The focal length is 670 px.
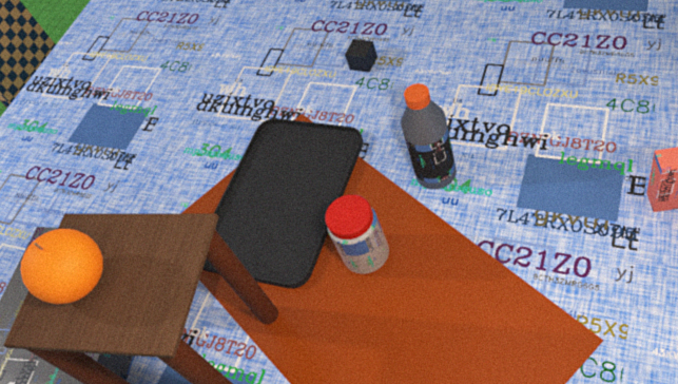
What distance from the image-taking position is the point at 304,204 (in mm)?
934

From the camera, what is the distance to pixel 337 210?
793 mm

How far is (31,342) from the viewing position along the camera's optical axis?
654mm

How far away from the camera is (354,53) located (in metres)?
1.036

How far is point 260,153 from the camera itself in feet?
3.312

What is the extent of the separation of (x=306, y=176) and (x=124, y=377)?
1.153 ft

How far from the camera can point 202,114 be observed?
1.097 m

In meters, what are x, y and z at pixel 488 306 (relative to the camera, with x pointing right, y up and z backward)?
(0.176, -0.134, -0.782)

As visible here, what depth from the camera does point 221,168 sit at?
1019mm

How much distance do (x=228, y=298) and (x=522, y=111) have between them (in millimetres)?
478

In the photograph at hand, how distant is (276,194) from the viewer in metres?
0.957

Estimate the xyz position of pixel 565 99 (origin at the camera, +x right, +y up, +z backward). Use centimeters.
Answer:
(31.9, 13.0, -92.4)

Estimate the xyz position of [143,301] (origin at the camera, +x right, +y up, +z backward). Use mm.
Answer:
(-185, -103, -647)

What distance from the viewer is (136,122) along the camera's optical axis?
112.7 centimetres
